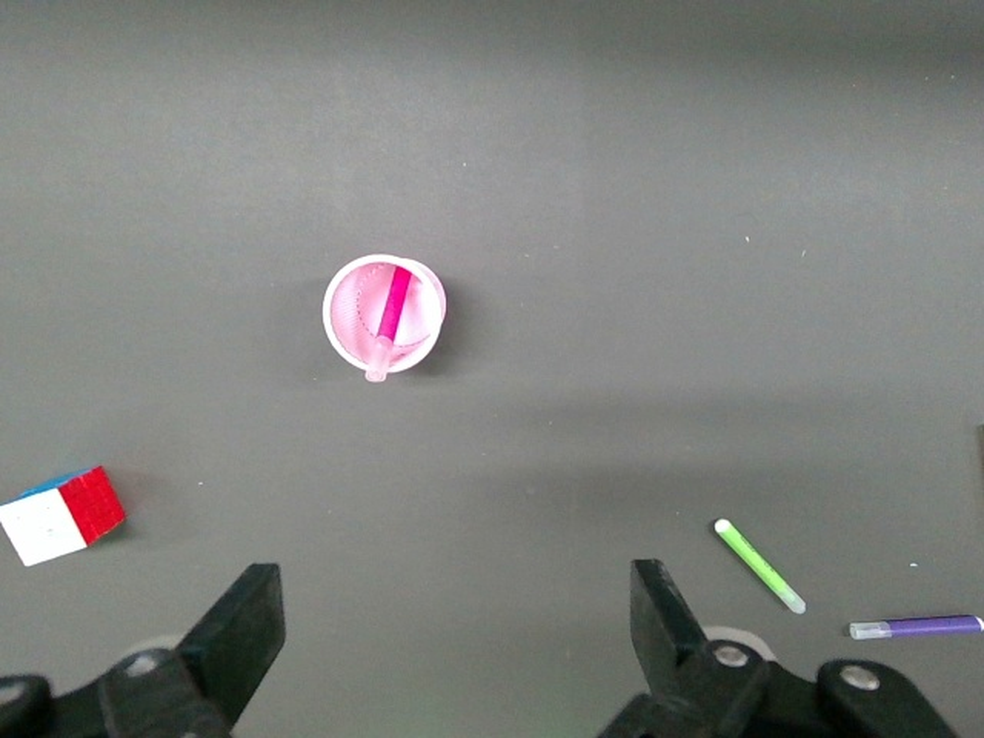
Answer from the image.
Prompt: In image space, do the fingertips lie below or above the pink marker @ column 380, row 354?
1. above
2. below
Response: 2

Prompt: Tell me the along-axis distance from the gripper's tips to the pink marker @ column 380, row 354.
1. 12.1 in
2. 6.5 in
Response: 1

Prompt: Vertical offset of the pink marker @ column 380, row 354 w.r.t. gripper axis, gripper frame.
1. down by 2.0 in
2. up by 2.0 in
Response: 2

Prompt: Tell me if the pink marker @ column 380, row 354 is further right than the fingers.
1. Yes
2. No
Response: 2

